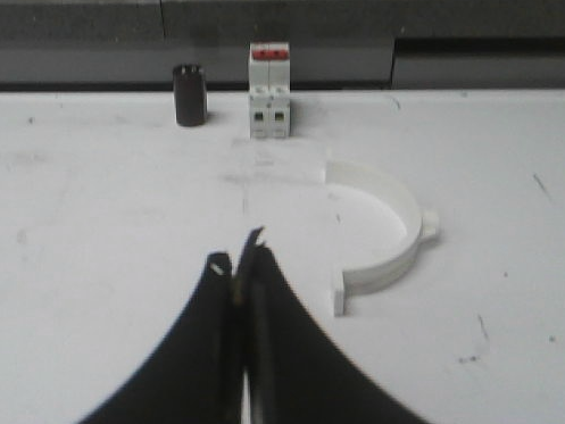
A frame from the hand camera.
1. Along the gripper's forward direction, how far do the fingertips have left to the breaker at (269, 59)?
Roughly 0.372 metres.
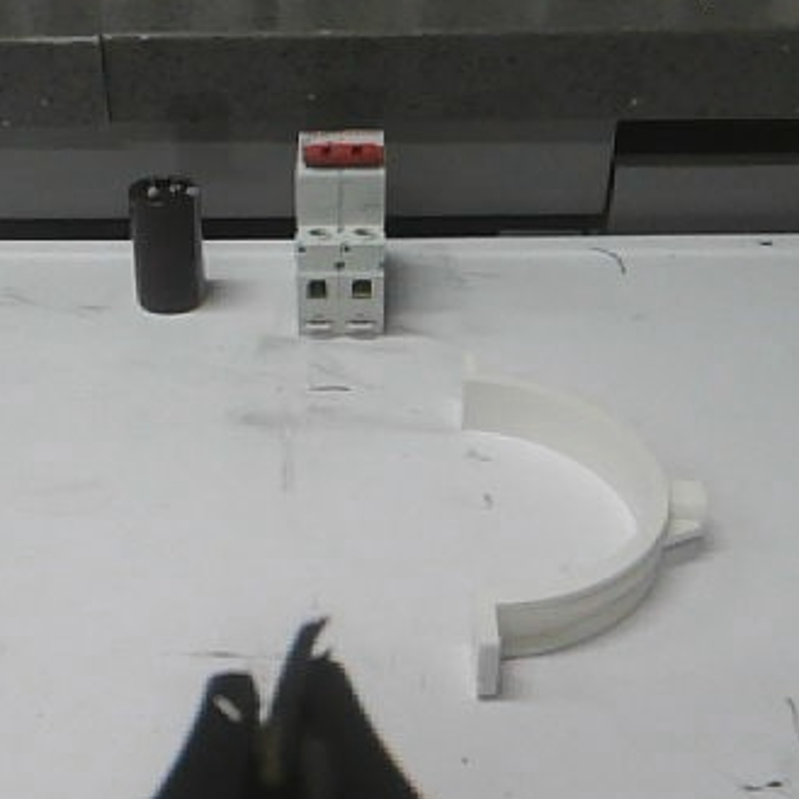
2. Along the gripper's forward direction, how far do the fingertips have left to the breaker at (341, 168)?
Roughly 0.374 metres.
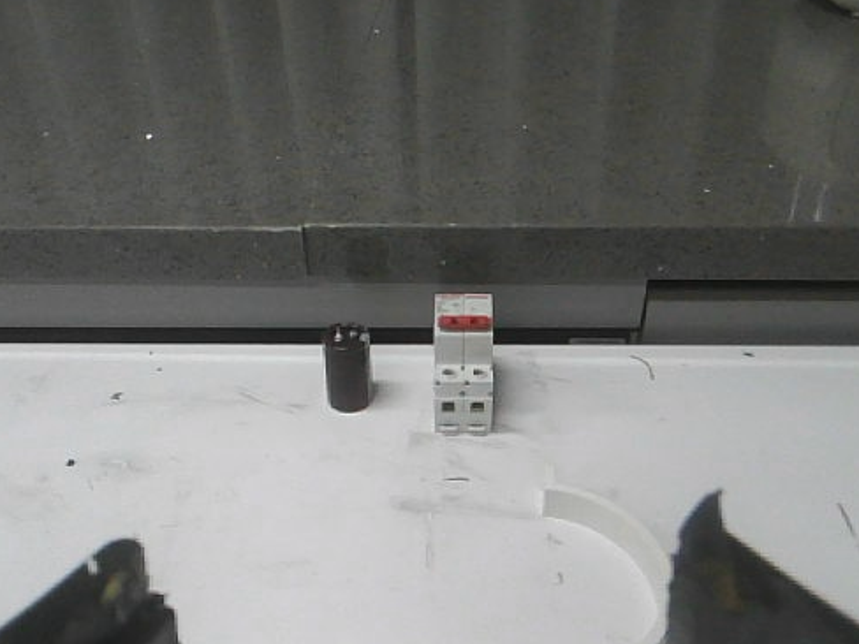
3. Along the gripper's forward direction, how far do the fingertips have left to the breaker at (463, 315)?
Roughly 0.389 metres.
